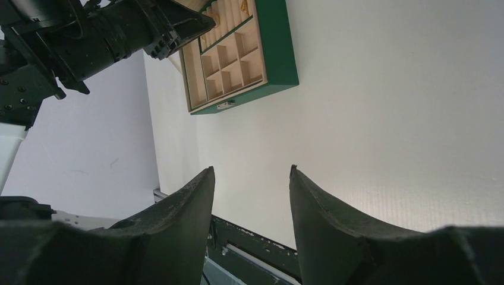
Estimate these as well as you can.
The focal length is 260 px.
From the hand's current position, the box located at [238, 62] is to the left.
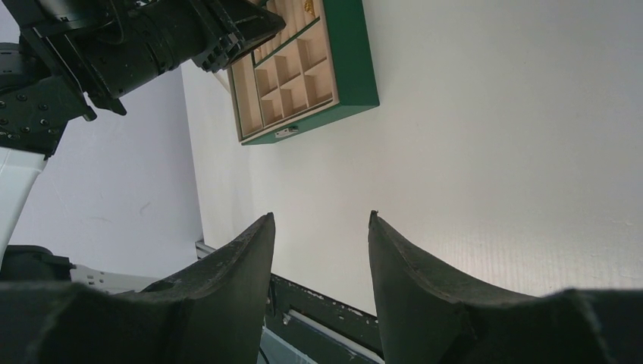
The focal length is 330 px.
From the hand's current position, the green jewelry box located at [302, 83] is to the left.
